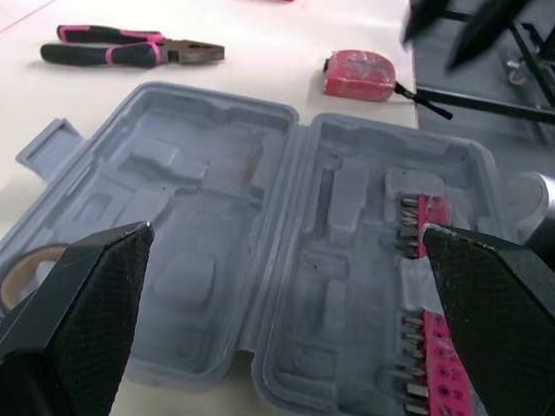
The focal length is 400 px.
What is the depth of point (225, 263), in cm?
20.0
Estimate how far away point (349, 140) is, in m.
0.27
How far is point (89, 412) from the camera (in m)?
0.07
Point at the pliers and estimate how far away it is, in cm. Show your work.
Position in the image: (137, 49)
Edges: (47, 44), (224, 49)
Size in pixels = sqrt((224 - 47)**2 + (49 - 44)**2) = 177 px
Actual size ~ 15.3 cm
Depth = focal length * actual size / size in pixels = 400 * 15.3 / 177 = 34.6 cm
